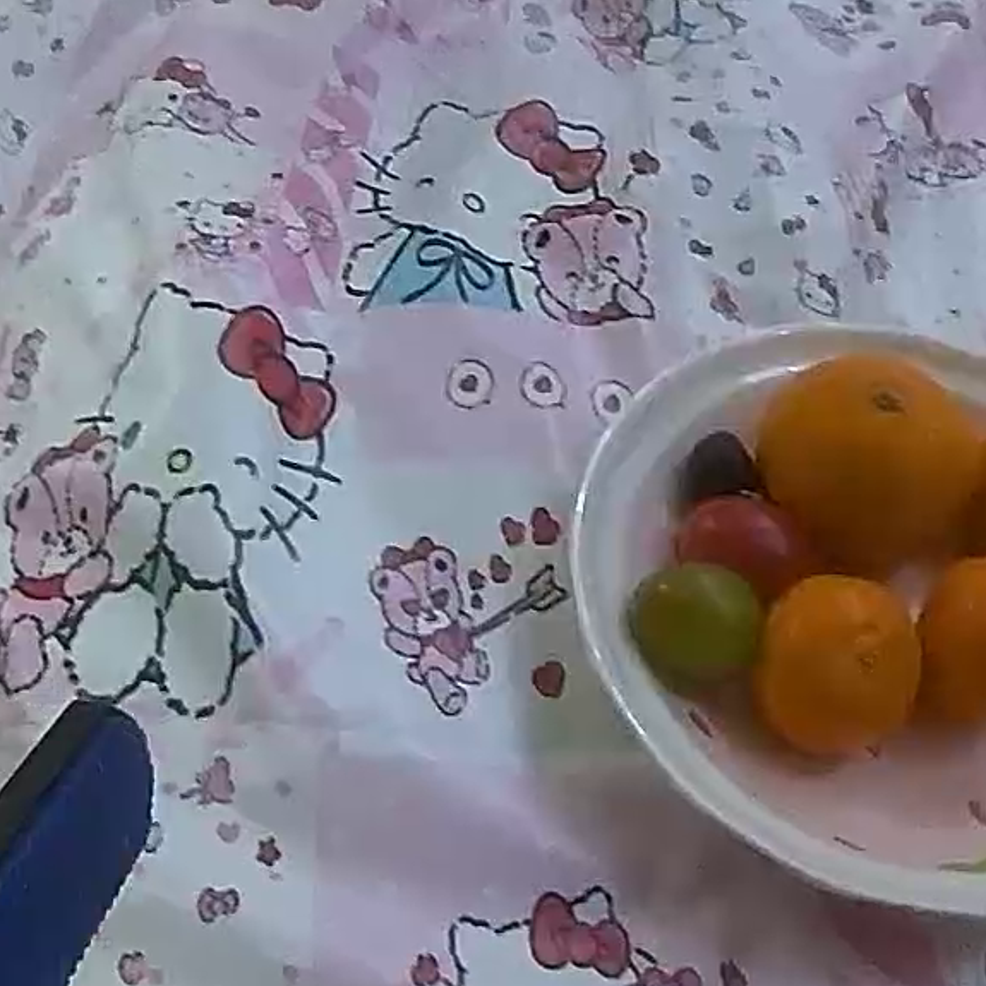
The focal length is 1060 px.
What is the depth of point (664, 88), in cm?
43.7
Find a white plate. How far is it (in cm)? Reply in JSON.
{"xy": [931, 827], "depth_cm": 24.0}
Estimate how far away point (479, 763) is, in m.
0.242
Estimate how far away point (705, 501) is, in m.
0.285
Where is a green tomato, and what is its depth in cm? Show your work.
Location: (693, 618)
Opposite edges: (638, 648), (757, 600)
Apparent size = sqrt((757 - 638)**2 + (648 - 600)**2) = 128 px
Real size ~ 3.1 cm
Distance from the camera = focal length * real size / apparent size = 1060 * 3.1 / 128 = 25.7 cm
